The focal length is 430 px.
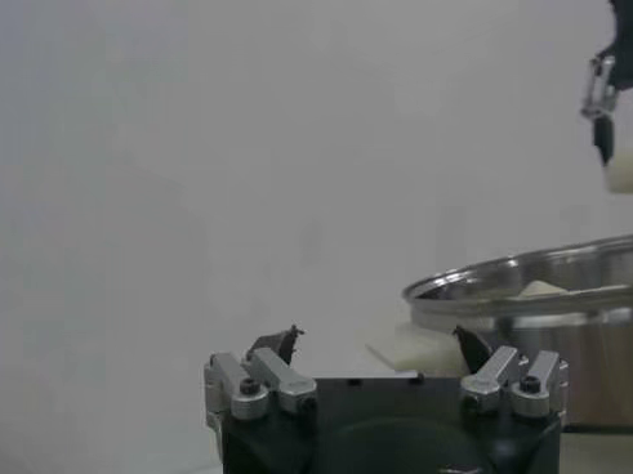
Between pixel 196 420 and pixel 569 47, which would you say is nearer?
pixel 196 420

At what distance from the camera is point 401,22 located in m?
0.668

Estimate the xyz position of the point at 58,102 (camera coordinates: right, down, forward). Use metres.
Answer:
(-0.345, -0.181, 0.600)

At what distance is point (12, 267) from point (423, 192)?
0.587m

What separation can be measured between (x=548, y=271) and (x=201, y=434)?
0.519 meters

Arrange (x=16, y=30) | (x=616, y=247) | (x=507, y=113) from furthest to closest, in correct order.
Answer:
(x=507, y=113)
(x=16, y=30)
(x=616, y=247)

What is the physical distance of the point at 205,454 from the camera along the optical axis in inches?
24.63

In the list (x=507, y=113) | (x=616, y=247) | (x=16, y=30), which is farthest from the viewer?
(x=507, y=113)

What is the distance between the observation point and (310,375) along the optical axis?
0.645 meters

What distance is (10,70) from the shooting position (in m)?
0.591

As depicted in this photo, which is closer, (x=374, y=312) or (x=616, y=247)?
(x=616, y=247)

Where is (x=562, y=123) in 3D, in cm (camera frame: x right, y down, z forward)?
(42.9, -19.9, 70.1)

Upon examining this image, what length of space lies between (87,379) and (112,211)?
0.760 feet

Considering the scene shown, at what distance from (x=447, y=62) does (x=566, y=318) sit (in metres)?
0.585

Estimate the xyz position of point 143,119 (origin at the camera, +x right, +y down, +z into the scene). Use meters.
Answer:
(-0.240, -0.165, 0.615)

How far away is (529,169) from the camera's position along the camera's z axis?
0.690m

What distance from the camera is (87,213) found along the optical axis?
23.83 inches

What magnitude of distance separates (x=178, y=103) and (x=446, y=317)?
1.689ft

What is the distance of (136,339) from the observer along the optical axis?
24.19 inches

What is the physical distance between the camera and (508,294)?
16.92 inches

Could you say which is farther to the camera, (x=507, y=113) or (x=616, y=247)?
(x=507, y=113)

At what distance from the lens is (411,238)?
0.665 metres

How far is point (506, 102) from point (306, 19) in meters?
0.353
